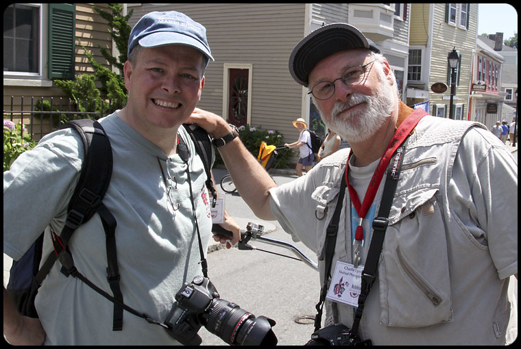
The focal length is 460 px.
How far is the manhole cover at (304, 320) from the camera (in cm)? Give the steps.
Edges: (293, 319), (314, 319)
Actual span: about 20.6 cm
Span in pixels = 314 - 293 = 21 px
Depth = focal length * actual span / span in pixels = 460 * 20.6 / 21 = 451.2 cm
